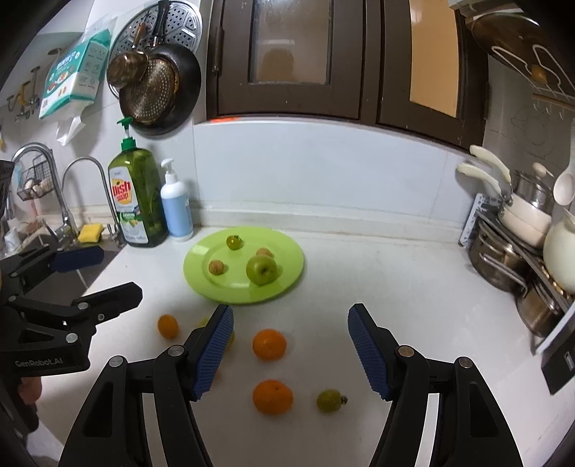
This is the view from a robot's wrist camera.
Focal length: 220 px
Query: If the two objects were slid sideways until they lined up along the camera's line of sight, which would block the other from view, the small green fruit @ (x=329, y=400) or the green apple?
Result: The small green fruit
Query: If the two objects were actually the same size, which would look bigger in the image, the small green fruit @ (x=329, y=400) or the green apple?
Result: The small green fruit
